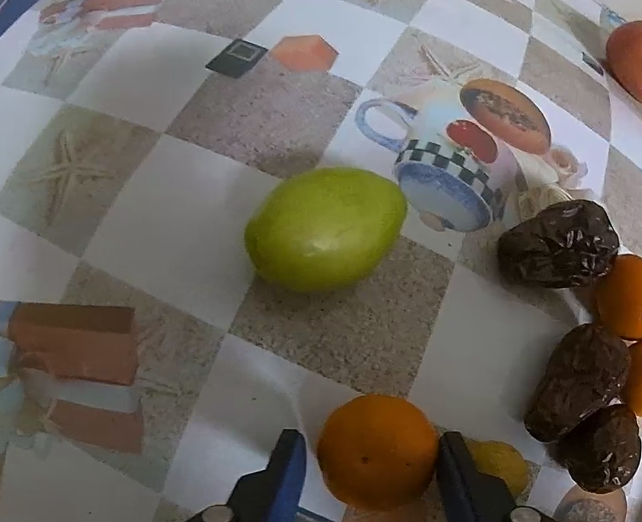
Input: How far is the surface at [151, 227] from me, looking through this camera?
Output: It's roughly 14.0 cm from the lens.
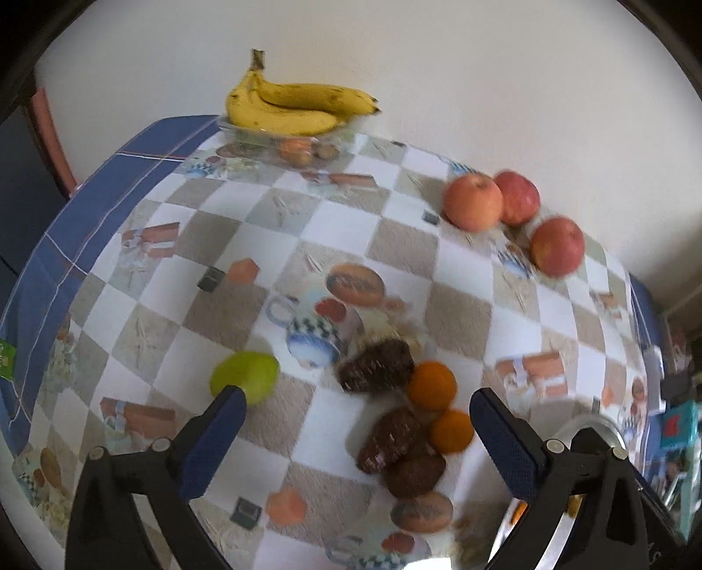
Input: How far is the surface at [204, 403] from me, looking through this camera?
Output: It's roughly 17.7 cm from the lens.
